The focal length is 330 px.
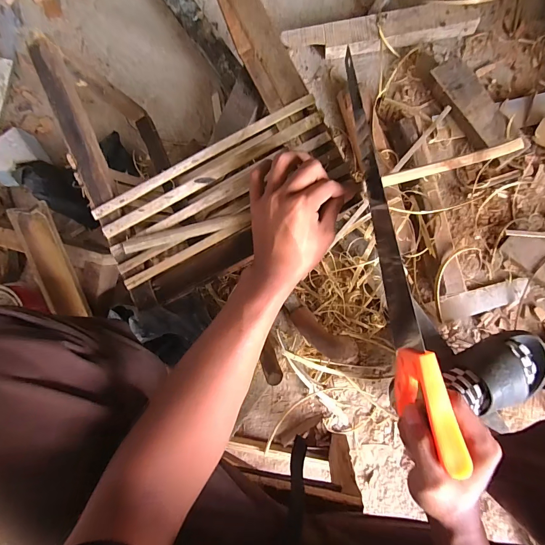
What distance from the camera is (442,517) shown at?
0.289 meters

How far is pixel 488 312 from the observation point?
0.671 metres

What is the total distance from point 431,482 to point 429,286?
47.4cm

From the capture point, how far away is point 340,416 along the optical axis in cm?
69.0

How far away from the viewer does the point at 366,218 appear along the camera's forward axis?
649 millimetres

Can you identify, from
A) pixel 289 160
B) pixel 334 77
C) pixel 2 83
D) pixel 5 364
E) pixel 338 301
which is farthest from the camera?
pixel 2 83

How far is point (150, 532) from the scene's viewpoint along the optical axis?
0.245 m

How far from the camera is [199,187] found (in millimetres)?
387

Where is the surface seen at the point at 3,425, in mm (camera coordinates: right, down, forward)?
(-223, 127, 272)

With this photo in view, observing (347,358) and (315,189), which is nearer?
(315,189)

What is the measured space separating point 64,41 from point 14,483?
96.9 centimetres

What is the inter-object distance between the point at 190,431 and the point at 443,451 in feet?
0.703

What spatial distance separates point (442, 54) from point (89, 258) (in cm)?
86.6

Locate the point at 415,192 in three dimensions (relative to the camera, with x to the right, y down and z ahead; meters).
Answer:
(0.286, -0.160, 0.654)

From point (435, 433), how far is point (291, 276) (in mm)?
189

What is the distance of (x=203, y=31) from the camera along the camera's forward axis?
700 mm

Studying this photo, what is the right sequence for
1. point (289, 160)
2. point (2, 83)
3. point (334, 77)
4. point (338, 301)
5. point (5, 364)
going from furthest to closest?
1. point (2, 83)
2. point (334, 77)
3. point (338, 301)
4. point (289, 160)
5. point (5, 364)

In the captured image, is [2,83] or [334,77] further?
[2,83]

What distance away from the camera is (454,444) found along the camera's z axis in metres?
0.271

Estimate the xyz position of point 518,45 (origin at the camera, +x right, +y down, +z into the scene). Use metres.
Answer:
(0.523, -0.482, 0.696)

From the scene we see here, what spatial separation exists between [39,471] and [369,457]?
24.14 inches

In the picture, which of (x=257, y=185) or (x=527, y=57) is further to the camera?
(x=527, y=57)

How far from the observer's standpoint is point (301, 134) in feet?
1.230
